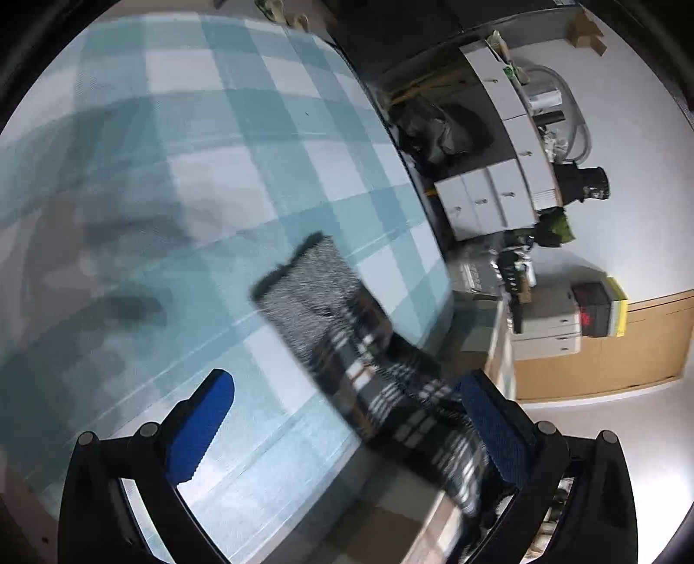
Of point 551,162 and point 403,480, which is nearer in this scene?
point 403,480

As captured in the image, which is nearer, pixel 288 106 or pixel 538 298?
pixel 288 106

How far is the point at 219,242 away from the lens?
146 millimetres

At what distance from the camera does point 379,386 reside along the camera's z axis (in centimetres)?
22.3

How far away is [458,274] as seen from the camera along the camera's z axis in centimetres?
111.2

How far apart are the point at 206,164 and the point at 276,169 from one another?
2.29 inches

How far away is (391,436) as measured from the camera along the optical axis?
222mm

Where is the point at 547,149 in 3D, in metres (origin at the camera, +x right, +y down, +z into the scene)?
(0.903, -0.663, 0.806)

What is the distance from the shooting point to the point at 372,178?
11.05 inches

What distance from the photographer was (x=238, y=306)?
150 millimetres

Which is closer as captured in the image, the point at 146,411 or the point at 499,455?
the point at 499,455

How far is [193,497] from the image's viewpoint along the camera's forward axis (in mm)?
103

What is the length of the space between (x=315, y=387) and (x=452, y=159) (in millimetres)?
1367

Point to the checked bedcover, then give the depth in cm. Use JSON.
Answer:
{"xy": [217, 173], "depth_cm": 14.8}

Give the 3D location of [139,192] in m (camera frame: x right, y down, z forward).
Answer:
(-0.117, -0.059, 0.109)

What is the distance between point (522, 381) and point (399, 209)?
218.4cm

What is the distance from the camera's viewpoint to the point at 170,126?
121mm

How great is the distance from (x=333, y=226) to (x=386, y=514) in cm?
25.5
